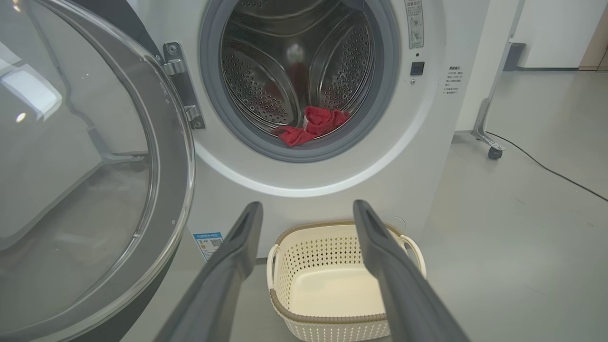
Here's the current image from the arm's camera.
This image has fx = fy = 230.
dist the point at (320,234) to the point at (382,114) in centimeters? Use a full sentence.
The point at (320,234) and the point at (382,114) are 30.7 cm apart.
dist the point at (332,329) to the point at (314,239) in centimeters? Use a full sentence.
The point at (332,329) and the point at (314,239) are 21.2 cm apart.
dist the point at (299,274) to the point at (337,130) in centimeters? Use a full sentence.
The point at (299,274) and the point at (337,130) are 36.0 cm apart.
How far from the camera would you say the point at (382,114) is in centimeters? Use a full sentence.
The camera is separated from the point at (382,114) by 42.8 cm.
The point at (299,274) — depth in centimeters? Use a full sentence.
Seen from the camera, the point at (299,274) lies at a depth of 57.7 cm.
